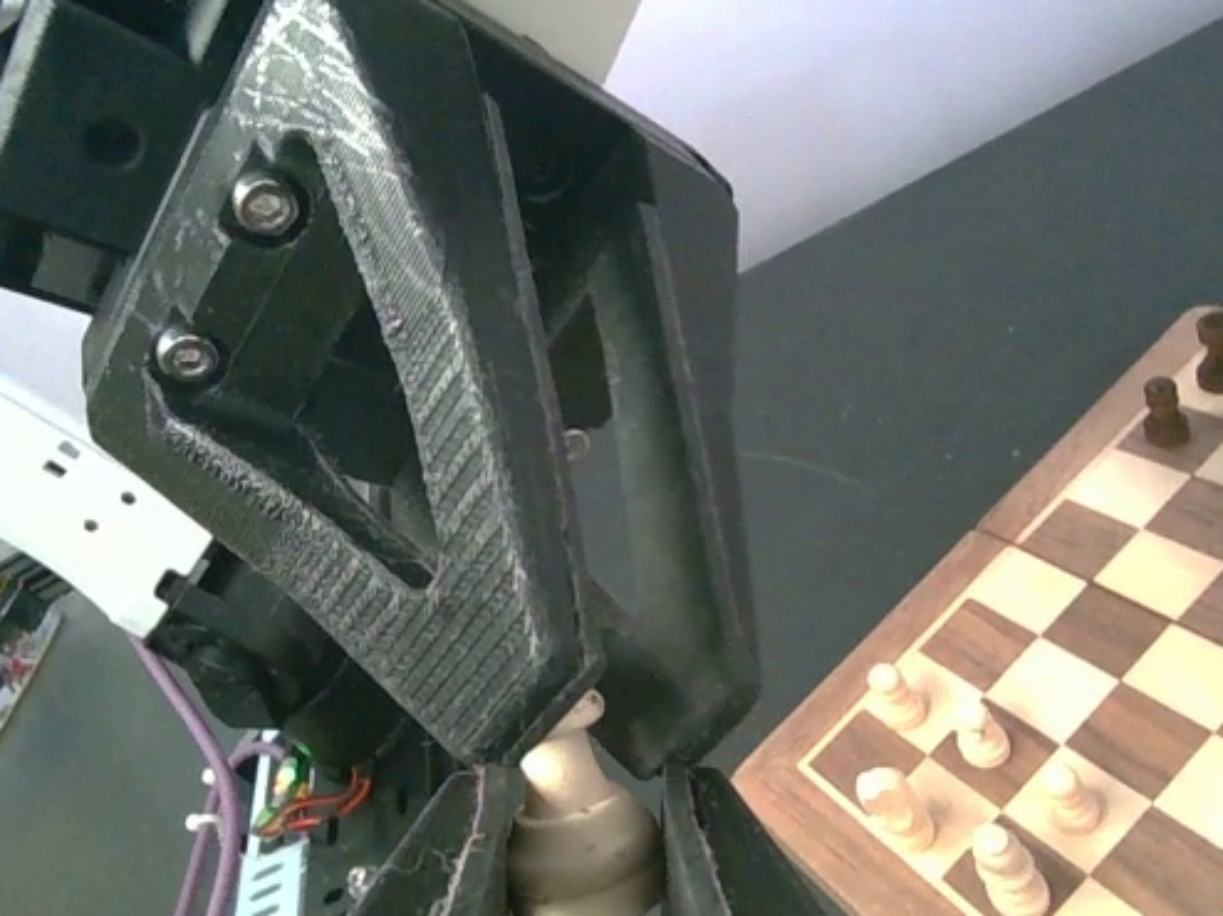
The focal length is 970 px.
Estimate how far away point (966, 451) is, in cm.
44.7
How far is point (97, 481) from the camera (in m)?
0.392
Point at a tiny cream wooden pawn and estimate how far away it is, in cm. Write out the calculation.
Pixel: (899, 704)
Edges: (870, 676), (919, 725)
Apparent size = sqrt((919 - 870)^2 + (725 - 676)^2) = 69 px
Real size ≈ 2.4 cm
Distance from the camera = focal length * real size / apparent size = 970 * 2.4 / 69 = 33.7 cm
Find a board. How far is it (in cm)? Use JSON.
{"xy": [1147, 610], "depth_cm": 32.9}
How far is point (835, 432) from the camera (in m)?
0.498
